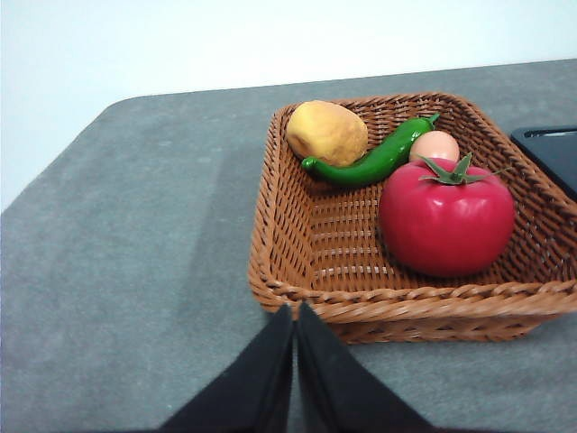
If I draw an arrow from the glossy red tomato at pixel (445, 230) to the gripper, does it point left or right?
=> left
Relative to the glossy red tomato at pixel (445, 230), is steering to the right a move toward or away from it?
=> toward
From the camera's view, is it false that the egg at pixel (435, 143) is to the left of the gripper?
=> yes
